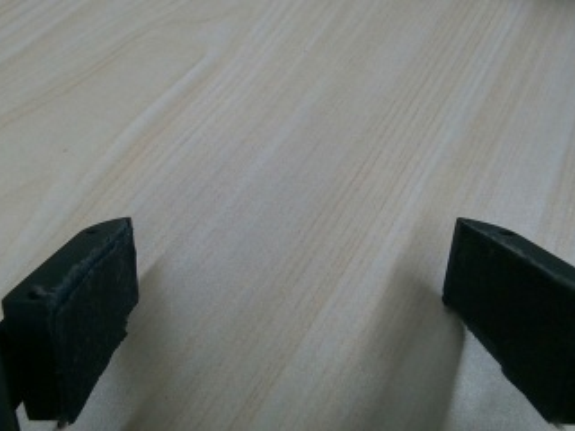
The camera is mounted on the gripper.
### Report the depth value at the point at (495, 96). Use centimeters. Tell me briefly.
14.3 centimetres, roughly.

### Can you tell how far the point at (6, 263) is from the camera in centimeters? Tell me briefly.
About 10.1 centimetres.

### Check whether the distance from the camera to the point at (198, 316) is below 6 centimetres.
no

### Farther one, the point at (169, 144) or the point at (390, 394)? Tell me briefly.
The point at (169, 144) is deeper.

